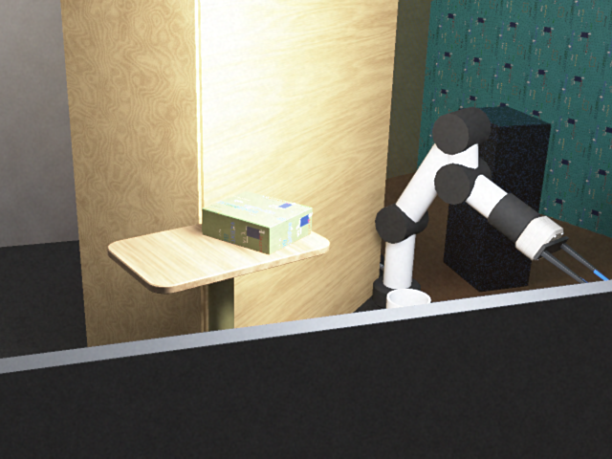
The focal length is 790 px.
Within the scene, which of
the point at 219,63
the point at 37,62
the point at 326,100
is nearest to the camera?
the point at 219,63

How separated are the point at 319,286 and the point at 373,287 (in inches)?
7.49

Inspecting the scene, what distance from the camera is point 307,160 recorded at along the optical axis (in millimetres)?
1064

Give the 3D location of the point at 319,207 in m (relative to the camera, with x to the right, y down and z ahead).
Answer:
(0.020, -0.031, 1.128)

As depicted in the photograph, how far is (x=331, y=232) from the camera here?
1.179 metres

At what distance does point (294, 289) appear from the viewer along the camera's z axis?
3.633 ft

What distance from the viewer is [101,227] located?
0.951m

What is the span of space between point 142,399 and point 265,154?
17.72 inches

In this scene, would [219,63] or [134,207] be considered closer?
[219,63]

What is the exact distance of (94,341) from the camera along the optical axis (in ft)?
3.352

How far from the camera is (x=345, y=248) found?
4.063ft

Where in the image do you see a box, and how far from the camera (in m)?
[256, 222], 0.731 m

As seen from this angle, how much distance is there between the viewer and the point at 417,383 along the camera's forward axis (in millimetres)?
650

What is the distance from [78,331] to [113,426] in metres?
0.693

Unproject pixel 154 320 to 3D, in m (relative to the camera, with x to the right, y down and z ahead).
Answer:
(-0.182, 0.110, 0.956)

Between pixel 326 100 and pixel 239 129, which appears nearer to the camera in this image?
pixel 239 129

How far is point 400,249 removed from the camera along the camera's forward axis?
4.269ft

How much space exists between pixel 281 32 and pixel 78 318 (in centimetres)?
60.1
